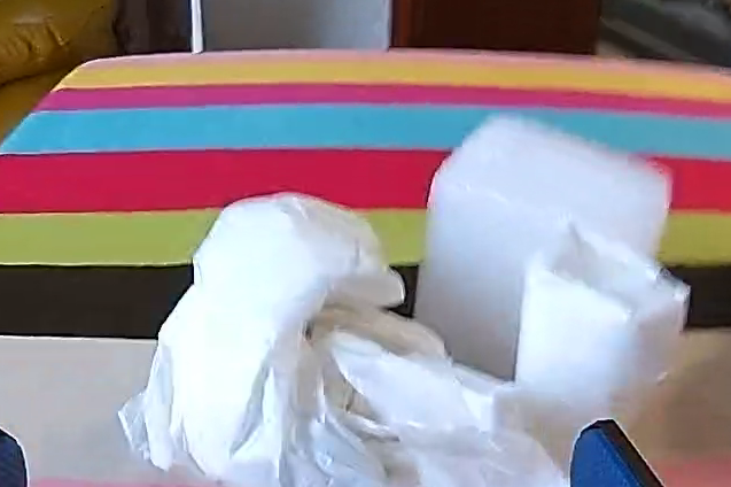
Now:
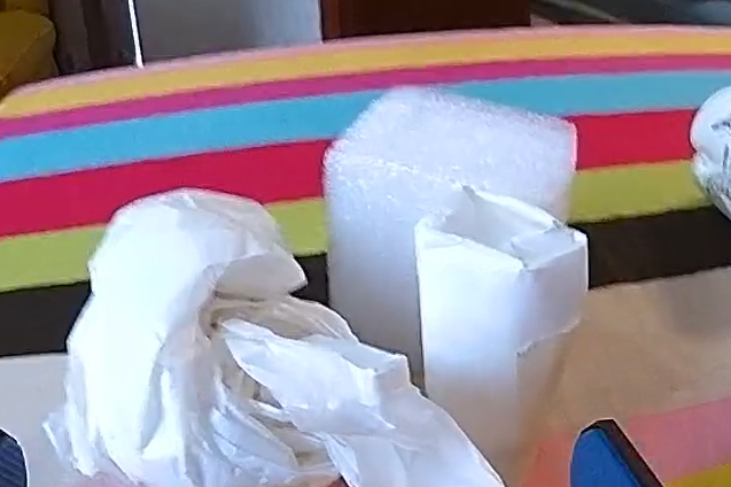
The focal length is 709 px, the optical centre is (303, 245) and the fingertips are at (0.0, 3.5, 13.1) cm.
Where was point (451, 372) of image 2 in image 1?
[545, 404]
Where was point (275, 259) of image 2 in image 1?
[383, 274]
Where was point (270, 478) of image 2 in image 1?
out of view
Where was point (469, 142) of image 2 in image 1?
[574, 179]
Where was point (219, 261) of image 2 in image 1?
[334, 273]
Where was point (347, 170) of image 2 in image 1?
[454, 193]
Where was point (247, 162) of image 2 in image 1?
[334, 164]
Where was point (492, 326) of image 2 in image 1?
[591, 367]
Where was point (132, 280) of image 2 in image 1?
[240, 281]
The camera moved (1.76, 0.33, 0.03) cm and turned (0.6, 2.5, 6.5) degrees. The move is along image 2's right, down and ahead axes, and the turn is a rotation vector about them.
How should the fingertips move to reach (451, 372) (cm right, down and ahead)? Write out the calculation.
Same point in image 1: (545, 404)
Lens distortion: too large to triangulate
Estimated depth: about 14.1 cm
Right of the camera = (x - centre x) * depth / focal length = (451 - 303) * 14.1 / 709 = 2.9 cm
Down from the camera = (y - centre y) * depth / focal length = (372 - 245) * 14.1 / 709 = 2.5 cm
From the fingertips = (right, down, depth) - fingertips = (2.9, 2.5, 14.1) - (0.0, 3.5, 13.1) = (2.9, -1.0, 1.0) cm
If I closed now, would that point be between the fingertips? maybe
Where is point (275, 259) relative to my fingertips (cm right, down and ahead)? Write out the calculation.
Same point in image 1: (383, 274)
Lens distortion: small
With the camera's turn undone = (383, 274) rotated by (-0.6, -2.5, -6.5) degrees = (355, 274)
Disparity in x = 355 - 275 = 80 px
Pixels from centre = 355 - 303 = 52 px
Depth = (focal length * move right - pixels from centre * move ahead) / disparity = (709 * 1.76 - 52 * 0.03) / 80 = (1247.84 - 1.56) / 80 = 1246.28 / 80 = 15.6 cm
Right of the camera = (x - centre x) * depth / focal length = (275 - 303) * 15.6 / 709 = -0.6 cm
Down from the camera = (y - centre y) * depth / focal length = (259 - 245) * 15.6 / 709 = 0.3 cm
From the fingertips = (right, down, depth) - fingertips = (-0.6, 0.3, 15.6) - (0.0, 3.5, 13.1) = (-0.6, -3.2, 2.5) cm
If I closed now, would that point be between the fingertips? no
